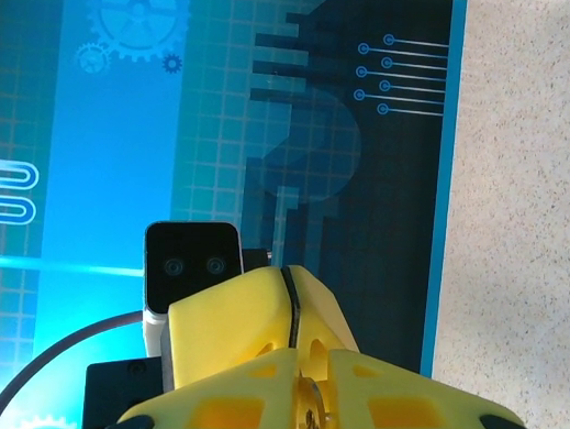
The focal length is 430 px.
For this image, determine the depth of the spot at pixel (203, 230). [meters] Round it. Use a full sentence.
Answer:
Measured from the camera, the spot at pixel (203, 230) is 0.20 m away.
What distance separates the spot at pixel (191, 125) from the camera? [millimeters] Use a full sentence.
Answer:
Looking through the camera, the spot at pixel (191, 125) is about 671 mm away.
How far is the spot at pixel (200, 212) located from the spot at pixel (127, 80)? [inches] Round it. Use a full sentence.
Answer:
The Euclidean distance from the spot at pixel (200, 212) to the spot at pixel (127, 80) measures 9 in.
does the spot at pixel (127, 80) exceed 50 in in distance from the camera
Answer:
no
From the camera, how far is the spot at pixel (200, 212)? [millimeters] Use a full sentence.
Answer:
Looking through the camera, the spot at pixel (200, 212) is about 673 mm away.
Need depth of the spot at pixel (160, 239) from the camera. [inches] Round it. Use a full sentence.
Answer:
The distance between the lens and the spot at pixel (160, 239) is 7 in.
